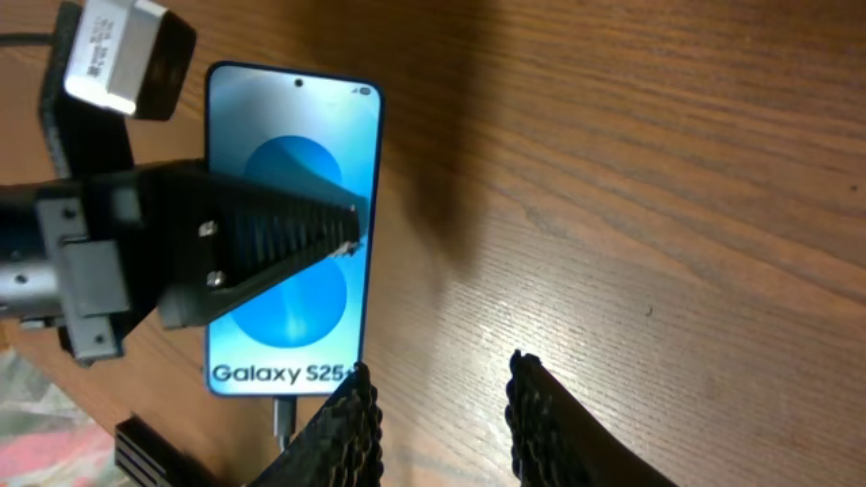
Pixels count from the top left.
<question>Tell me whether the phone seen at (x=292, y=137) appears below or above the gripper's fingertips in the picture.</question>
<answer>Above</answer>
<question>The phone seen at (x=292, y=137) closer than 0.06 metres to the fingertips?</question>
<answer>Nope</answer>
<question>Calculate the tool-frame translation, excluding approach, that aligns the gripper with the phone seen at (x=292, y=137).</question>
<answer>Left 0.060 metres; up 0.033 metres</answer>
